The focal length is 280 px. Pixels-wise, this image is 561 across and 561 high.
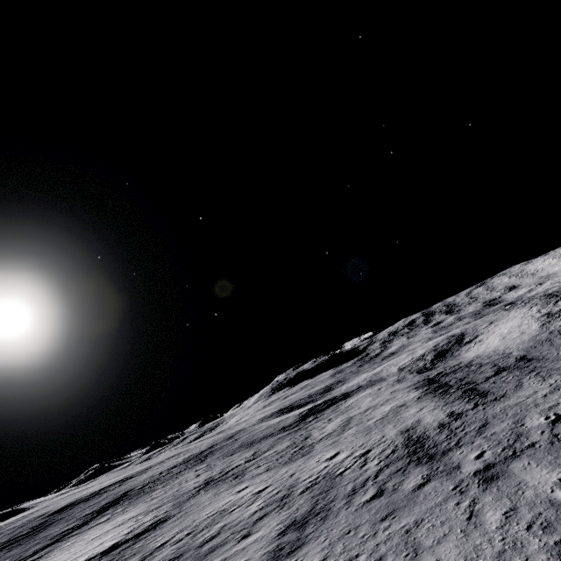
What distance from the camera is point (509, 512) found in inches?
322

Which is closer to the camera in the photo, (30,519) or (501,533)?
(501,533)

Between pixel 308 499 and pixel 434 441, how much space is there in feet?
24.8

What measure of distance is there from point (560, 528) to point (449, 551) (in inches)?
108

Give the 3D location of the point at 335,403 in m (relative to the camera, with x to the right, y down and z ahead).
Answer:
(8.67, 19.48, 44.38)

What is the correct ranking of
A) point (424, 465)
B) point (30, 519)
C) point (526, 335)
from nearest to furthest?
point (424, 465), point (526, 335), point (30, 519)

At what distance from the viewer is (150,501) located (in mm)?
30812

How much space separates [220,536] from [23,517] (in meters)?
64.8

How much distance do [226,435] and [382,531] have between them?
5926cm

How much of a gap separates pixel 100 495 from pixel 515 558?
192 ft

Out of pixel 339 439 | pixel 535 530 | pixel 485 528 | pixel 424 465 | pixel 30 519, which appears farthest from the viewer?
pixel 30 519

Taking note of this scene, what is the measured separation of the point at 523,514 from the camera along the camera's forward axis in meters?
7.86

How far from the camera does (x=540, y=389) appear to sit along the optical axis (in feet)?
54.0

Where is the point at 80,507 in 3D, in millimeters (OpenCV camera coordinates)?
(-29968, 34034, 41969)

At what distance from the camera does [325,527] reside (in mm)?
11641

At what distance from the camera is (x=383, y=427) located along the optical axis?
21781mm

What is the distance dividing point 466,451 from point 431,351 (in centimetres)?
4200

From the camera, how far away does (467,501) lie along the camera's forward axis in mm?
9461

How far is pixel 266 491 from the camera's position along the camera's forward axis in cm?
1933

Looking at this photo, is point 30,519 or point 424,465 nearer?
point 424,465

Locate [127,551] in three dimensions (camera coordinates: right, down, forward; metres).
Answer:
(-10.51, 18.63, 19.27)

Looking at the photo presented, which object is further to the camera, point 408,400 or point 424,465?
point 408,400

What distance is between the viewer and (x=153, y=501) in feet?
99.0
